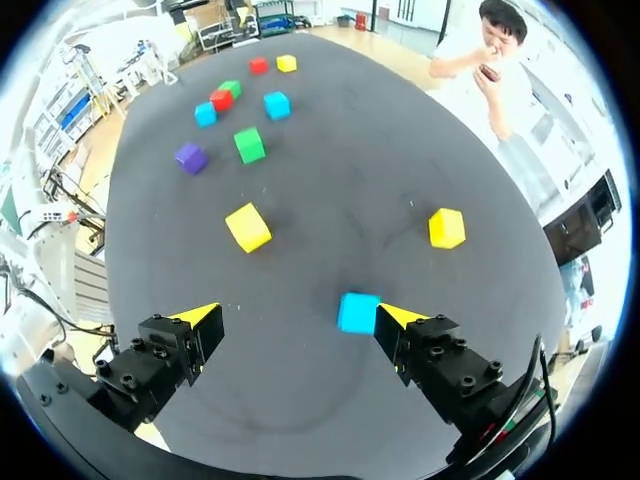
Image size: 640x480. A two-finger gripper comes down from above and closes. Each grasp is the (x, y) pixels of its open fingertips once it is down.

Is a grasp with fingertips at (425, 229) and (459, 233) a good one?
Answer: Yes

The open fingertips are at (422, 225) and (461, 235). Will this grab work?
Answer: Yes

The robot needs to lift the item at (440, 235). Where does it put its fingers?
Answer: [[430, 209], [458, 251]]

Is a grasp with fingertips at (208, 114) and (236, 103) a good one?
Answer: No

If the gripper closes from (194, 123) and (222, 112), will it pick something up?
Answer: Yes

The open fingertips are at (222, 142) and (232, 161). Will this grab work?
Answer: No

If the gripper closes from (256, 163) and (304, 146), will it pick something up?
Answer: No

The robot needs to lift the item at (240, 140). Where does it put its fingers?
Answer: [[232, 157], [270, 142]]

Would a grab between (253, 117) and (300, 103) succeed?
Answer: Yes

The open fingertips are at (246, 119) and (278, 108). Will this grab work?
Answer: No

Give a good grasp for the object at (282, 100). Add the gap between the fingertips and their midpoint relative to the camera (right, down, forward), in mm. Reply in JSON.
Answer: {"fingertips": [[260, 114], [292, 104]], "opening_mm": 54, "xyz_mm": [-46, -195, 292]}

